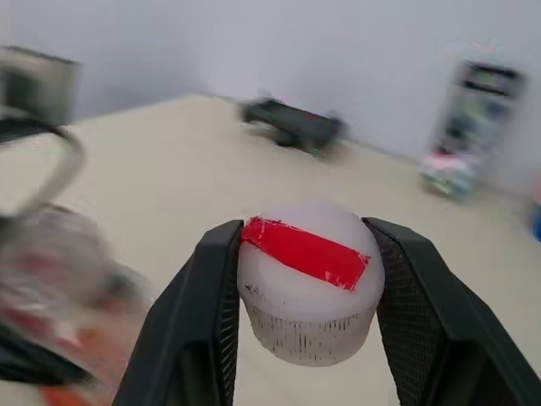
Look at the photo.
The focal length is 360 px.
The spot at pixel (453,132) and the white cap at (309,293) are 56.6 centimetres apart.
Going straight from the spot at pixel (438,375) to the spot at pixel (405,271) covers 1.9 centimetres.
From the camera's viewpoint, the closer of the white cap at (309,293) and the spot at pixel (453,132) is the white cap at (309,293).
